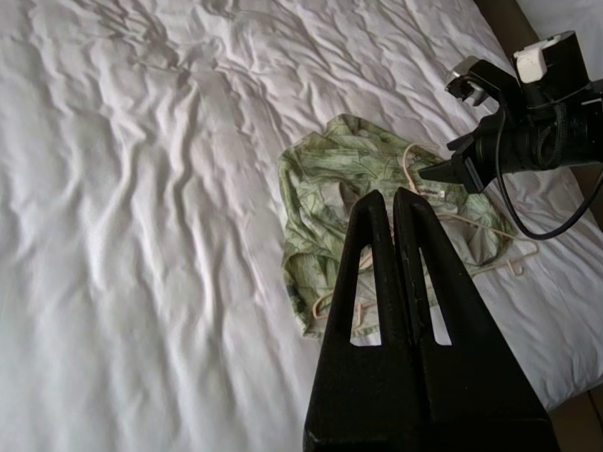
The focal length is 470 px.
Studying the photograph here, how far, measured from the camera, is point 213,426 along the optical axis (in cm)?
54.1

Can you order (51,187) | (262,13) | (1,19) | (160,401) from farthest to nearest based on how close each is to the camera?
(262,13) > (1,19) > (51,187) > (160,401)

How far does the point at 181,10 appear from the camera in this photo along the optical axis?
2.632 ft

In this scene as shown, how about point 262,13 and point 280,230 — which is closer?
point 280,230

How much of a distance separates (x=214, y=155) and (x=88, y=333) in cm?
29.4

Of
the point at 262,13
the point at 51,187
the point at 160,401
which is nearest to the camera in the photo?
the point at 160,401

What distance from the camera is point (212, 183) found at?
680 mm

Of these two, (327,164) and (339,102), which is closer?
(327,164)

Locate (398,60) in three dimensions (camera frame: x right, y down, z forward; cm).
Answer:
(18.9, -32.0, 87.6)

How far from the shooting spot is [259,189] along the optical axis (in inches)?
27.36

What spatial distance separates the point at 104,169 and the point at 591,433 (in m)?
1.459

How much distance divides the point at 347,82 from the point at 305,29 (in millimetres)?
135

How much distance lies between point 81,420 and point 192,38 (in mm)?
590

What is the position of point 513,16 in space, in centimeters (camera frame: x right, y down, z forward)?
(78.4, -77.9, 162.8)

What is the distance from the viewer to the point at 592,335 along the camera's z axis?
717mm

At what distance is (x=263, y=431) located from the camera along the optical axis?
1.804 feet

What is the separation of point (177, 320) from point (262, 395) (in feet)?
0.459

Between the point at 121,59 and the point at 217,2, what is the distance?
21.6cm

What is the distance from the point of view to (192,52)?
77.4 cm

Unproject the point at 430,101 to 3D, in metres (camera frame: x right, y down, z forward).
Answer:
(0.244, -0.235, 0.851)

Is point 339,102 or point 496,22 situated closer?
point 339,102

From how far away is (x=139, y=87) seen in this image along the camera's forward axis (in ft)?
2.344

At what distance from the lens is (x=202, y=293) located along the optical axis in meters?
0.606
